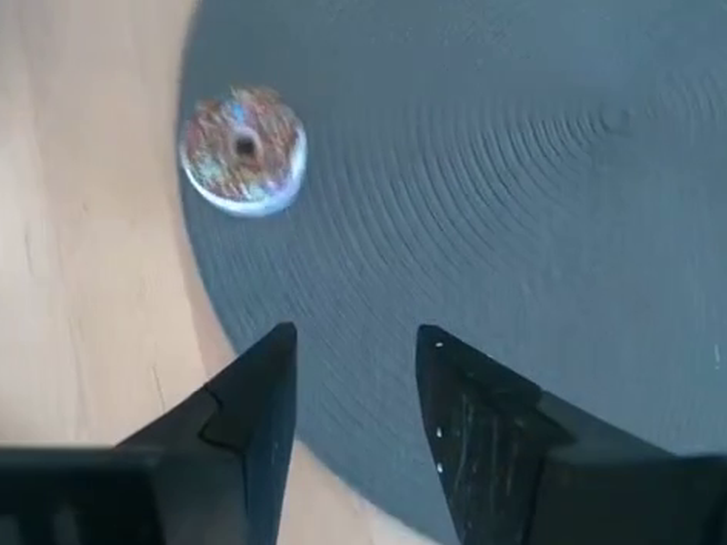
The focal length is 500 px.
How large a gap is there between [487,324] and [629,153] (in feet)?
0.312

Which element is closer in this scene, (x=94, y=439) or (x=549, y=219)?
(x=94, y=439)

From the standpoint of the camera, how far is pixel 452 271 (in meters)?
0.200

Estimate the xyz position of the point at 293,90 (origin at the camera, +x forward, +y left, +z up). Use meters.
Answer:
(0.207, 0.030, 0.077)

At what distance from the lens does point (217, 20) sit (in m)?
0.209

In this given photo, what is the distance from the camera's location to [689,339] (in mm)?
204

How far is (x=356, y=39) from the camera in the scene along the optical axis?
214 millimetres

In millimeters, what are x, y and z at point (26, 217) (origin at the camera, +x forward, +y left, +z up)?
(187, 135, 22)

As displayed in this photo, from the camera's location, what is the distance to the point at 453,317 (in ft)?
0.646

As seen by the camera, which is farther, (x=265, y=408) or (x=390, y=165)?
(x=390, y=165)

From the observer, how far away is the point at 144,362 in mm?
182

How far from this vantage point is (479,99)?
21.5 centimetres

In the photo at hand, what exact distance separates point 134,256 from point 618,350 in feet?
0.630

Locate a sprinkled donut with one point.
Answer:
(244, 148)

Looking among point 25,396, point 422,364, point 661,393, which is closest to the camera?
point 422,364

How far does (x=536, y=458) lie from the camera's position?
6.3cm

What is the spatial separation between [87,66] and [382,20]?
0.128m
